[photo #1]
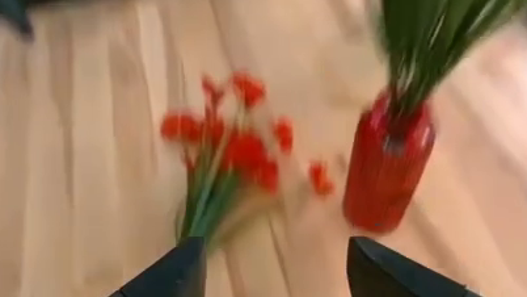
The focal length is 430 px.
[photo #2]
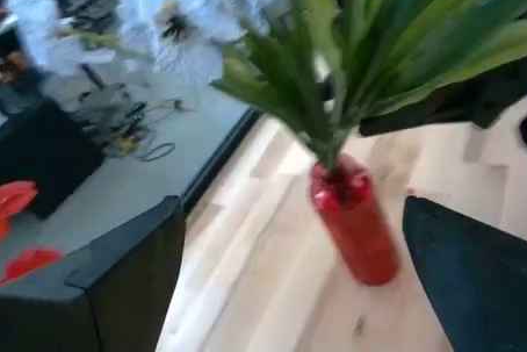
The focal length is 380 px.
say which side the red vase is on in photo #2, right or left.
right
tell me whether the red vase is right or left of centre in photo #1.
right
